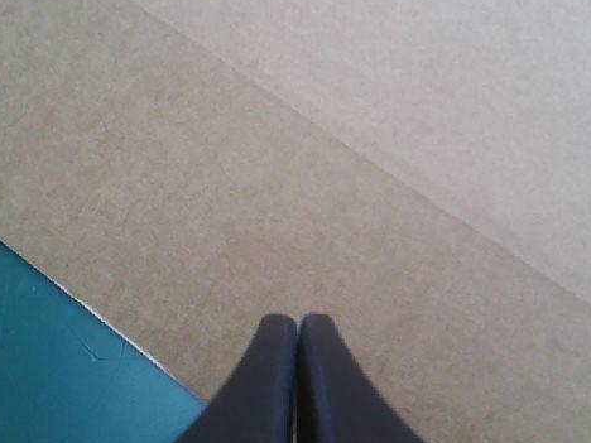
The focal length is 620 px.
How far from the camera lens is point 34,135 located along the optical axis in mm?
236

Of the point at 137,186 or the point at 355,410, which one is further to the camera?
the point at 137,186

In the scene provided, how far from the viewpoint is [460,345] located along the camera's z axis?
21.8 centimetres

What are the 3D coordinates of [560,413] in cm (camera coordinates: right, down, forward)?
(8.8, 6.3, 21.2)

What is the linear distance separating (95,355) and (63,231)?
4.6cm

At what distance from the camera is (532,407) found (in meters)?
0.213

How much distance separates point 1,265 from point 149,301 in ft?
0.180

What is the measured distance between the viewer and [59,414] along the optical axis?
0.694 feet

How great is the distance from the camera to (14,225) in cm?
22.8

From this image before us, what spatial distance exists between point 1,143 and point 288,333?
0.175 meters

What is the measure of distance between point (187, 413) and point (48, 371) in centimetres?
5.0

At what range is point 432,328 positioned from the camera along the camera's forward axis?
0.219m

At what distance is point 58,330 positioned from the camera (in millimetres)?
219

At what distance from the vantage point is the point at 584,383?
0.705 feet

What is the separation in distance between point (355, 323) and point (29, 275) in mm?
117

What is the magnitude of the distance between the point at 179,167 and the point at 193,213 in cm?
1.9

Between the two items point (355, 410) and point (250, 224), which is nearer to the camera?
point (355, 410)

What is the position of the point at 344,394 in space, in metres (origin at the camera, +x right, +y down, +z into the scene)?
(0.007, 0.024, 0.090)

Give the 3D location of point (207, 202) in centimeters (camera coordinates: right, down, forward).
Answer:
(-3.2, -0.7, 23.0)

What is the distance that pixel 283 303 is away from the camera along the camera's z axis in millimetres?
221
